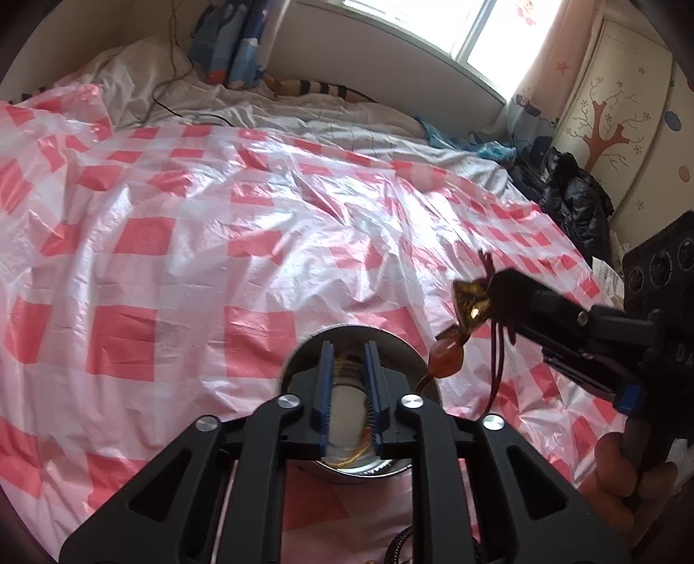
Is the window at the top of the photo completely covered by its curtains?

No, much of the window is uncovered and bright light comes through it.

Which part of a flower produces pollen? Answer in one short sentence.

Pollen is produced by the anther, which is part of the stamen.

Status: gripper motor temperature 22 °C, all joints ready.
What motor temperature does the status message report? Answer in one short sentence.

The motor temperature is reported as 22 °C.

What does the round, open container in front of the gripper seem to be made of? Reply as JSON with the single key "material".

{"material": "metal"}

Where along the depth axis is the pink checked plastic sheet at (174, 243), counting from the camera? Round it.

0.21 m

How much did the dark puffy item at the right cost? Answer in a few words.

Can't tell from the photo.

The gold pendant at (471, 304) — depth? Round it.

0.09 m

